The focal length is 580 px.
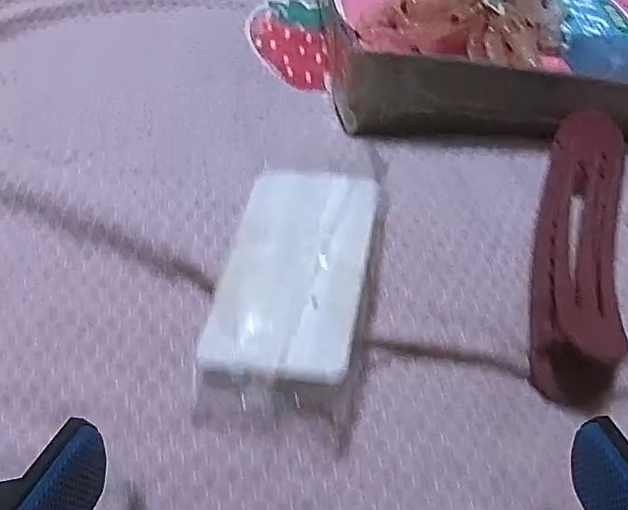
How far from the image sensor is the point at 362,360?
0.160 metres

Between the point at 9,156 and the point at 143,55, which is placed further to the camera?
the point at 143,55

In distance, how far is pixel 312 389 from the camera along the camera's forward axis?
0.154 metres

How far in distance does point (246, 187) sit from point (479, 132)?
9.8 cm

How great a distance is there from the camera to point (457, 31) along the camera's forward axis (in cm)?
24.6

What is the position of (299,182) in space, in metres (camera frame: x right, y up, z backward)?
(-0.005, 0.023, -0.180)

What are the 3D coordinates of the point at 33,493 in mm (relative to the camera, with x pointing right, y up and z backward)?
(-47, -39, -82)

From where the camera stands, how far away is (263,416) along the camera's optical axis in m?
0.148

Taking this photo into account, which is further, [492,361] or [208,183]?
[208,183]

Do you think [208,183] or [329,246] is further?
[208,183]

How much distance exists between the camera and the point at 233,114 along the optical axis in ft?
0.715

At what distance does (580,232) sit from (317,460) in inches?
4.68

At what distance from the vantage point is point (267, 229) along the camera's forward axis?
0.170 m

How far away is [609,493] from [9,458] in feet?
0.475

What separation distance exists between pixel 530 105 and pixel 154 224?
5.89 inches

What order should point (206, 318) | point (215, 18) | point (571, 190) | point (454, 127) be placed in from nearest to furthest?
point (206, 318), point (571, 190), point (454, 127), point (215, 18)

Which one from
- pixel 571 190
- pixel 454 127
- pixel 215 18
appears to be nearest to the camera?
pixel 571 190

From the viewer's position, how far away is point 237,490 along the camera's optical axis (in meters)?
0.136

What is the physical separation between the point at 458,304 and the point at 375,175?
5.8 cm

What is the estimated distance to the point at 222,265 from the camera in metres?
0.173

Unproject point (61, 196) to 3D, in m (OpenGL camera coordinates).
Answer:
(-0.087, 0.020, -0.185)

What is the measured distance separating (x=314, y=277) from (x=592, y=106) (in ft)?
0.481

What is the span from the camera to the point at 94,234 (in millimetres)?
176
